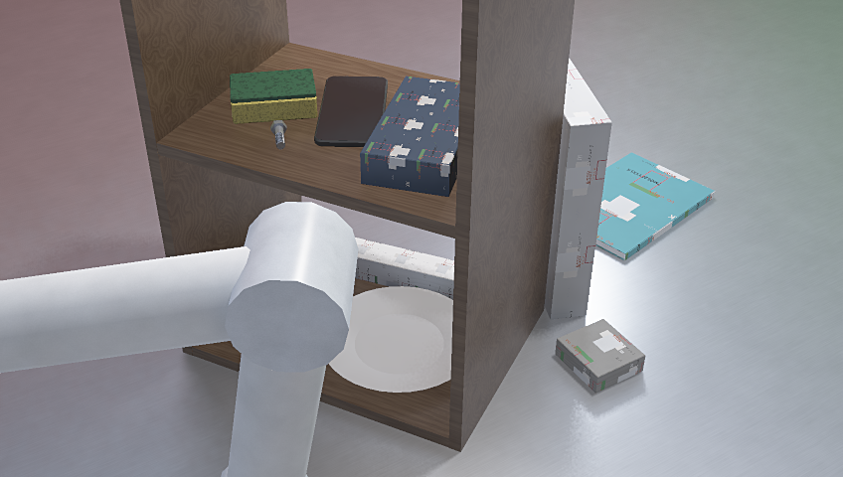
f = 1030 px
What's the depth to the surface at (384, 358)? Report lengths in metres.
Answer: roughly 1.29 m
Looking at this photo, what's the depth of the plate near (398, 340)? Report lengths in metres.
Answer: roughly 1.31 m
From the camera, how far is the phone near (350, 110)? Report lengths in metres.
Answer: roughly 1.17 m
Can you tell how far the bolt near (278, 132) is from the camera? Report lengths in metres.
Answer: roughly 1.12 m
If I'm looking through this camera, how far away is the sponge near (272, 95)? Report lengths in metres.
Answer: roughly 1.15 m
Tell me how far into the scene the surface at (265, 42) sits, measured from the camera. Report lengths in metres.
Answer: roughly 1.28 m
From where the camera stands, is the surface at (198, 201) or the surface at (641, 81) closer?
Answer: the surface at (198, 201)
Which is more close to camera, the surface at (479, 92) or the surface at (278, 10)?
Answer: the surface at (479, 92)
